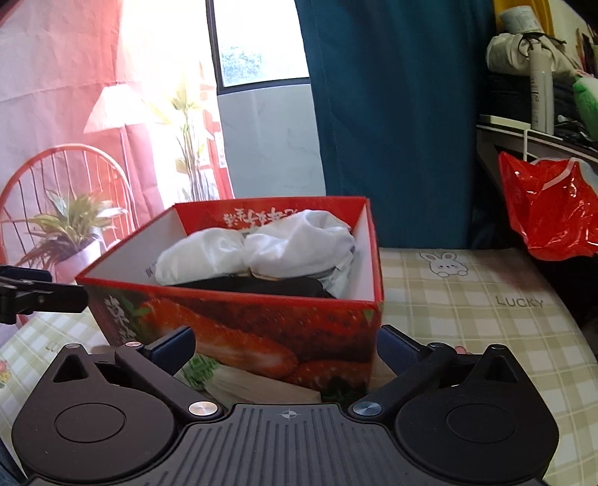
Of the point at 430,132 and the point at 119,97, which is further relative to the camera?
the point at 119,97

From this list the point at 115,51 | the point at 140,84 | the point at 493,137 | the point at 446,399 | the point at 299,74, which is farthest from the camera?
the point at 299,74

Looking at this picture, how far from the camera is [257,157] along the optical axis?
1950mm

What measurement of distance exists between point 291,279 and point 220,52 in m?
2.157

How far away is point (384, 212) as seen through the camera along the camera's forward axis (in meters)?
0.489

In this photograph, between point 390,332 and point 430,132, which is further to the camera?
point 430,132

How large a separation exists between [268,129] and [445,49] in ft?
5.662

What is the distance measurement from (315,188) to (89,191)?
1697 millimetres

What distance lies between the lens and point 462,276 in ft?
1.257

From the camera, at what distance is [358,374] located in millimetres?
204

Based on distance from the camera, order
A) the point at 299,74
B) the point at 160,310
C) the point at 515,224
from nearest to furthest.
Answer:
the point at 160,310 → the point at 515,224 → the point at 299,74

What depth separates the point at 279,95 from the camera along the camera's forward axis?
1734mm

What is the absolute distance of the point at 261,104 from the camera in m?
1.768

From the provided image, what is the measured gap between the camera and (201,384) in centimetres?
21.5

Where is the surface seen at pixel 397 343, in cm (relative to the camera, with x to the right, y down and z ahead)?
(4.4, 3.3, 10.2)

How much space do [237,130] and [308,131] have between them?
0.511 meters

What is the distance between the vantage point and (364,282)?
0.221 meters

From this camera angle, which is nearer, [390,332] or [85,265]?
[390,332]

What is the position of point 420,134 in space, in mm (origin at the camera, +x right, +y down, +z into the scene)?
(218, -204, 382)

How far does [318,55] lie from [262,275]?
385 mm

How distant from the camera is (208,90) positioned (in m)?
0.884

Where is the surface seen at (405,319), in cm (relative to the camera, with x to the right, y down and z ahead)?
(15.0, 7.4, 32.5)

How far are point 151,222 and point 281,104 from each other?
175.1cm
